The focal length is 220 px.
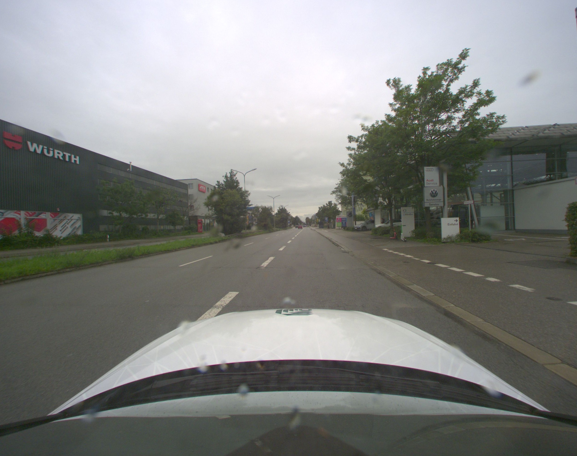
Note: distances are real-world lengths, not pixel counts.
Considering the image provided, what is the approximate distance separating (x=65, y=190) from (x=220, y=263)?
104 ft

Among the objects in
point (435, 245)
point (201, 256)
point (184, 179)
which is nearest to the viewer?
point (201, 256)

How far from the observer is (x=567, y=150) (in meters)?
18.8

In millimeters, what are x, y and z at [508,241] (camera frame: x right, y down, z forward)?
(12059, 731, 12067)

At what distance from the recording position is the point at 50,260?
25.1 feet

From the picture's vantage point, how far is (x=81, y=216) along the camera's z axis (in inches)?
1171

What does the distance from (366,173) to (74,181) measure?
118ft

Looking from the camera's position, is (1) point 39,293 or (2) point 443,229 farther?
(2) point 443,229

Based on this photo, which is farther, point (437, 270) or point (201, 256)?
point (201, 256)

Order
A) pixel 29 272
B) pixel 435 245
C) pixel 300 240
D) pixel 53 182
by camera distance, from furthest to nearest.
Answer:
1. pixel 53 182
2. pixel 300 240
3. pixel 435 245
4. pixel 29 272

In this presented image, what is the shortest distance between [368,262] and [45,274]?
11.1m

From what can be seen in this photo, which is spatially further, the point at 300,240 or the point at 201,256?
the point at 300,240

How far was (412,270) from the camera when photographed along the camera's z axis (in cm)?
707

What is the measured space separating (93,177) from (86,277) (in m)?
33.7

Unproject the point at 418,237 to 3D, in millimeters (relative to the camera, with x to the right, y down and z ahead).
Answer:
(9574, 704, 16241)

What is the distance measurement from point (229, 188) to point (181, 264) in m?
20.2

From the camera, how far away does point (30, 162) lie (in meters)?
24.3

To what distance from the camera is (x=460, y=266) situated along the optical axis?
7169 mm

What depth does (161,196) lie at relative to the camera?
42.3 meters

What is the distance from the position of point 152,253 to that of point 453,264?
44.5 feet

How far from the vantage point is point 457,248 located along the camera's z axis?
35.7 ft

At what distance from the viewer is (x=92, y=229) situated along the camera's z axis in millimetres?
31165

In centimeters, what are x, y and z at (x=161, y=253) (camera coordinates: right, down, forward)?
(-705, 141, 1249)
